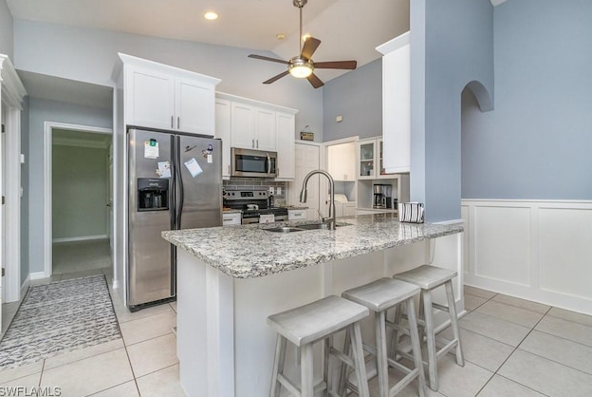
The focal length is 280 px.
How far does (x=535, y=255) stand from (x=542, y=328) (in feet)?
2.81

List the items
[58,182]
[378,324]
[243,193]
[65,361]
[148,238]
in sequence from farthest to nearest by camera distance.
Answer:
[58,182] > [243,193] > [148,238] > [65,361] > [378,324]

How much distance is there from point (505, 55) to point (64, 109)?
5353mm

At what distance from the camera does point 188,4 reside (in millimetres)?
2929

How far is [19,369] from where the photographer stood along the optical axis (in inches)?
68.7

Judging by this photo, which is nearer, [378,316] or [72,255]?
[378,316]

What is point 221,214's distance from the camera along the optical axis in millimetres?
3176

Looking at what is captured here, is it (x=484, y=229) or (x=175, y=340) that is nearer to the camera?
(x=175, y=340)

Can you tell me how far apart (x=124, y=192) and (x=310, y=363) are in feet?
8.36

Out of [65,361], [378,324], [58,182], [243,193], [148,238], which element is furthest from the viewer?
[58,182]

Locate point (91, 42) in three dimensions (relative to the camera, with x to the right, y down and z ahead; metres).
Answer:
(-2.27, -1.73, 3.09)

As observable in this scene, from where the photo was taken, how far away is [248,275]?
0.86 metres

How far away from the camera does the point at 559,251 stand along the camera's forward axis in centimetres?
267

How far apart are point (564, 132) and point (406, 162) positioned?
1731 millimetres

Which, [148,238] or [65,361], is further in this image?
[148,238]

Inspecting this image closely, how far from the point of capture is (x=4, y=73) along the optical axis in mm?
2198

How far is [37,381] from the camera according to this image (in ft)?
5.38

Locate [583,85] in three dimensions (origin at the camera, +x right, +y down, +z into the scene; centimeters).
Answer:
(270, -106, 257)

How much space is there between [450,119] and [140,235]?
3057 millimetres

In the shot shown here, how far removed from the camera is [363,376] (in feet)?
3.80

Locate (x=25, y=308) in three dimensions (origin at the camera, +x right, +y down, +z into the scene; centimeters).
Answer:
(-256, 104, 262)

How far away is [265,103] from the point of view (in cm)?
422

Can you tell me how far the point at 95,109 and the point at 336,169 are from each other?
4.08m
